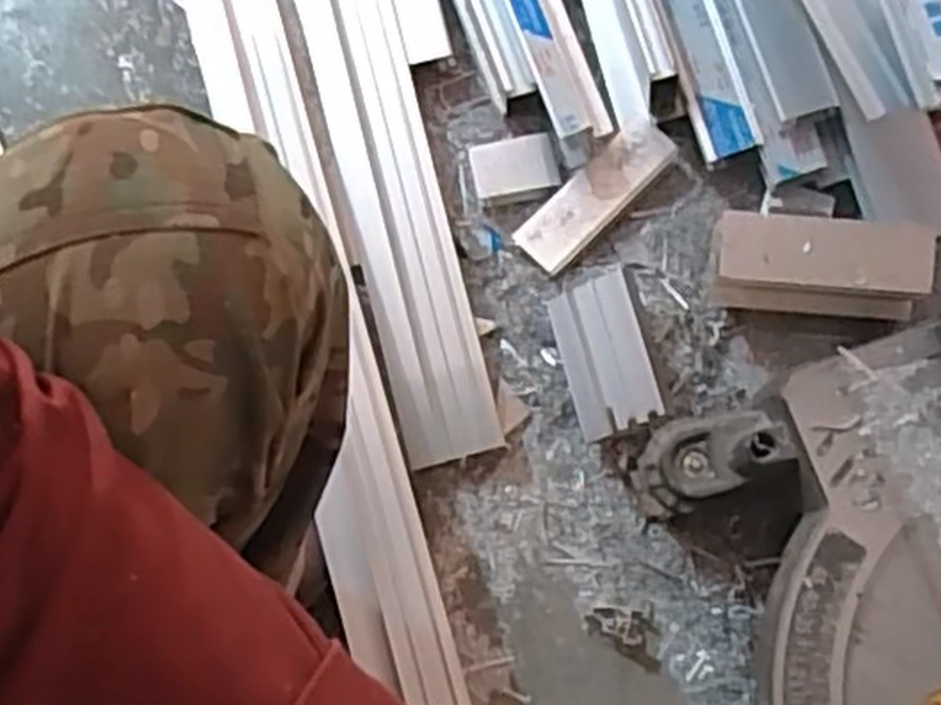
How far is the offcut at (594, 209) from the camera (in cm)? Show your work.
Opposite edges: (531, 260), (662, 132)
Physical span ≈ 13.8 cm
Span in the image = √((662 - 531)² + (260 - 132)²) = 183 px
Focal length ≈ 1060 px
Distance = focal length × physical span / span in the image = 1060 × 13.8 / 183 = 79.9 cm
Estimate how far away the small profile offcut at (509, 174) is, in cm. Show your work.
Opposite edges: (469, 179), (558, 159)
Physical span ≈ 6.9 cm
Span in the image = √((558 - 469)² + (179 - 159)²) = 91 px
Distance = focal length × physical span / span in the image = 1060 × 6.9 / 91 = 80.4 cm
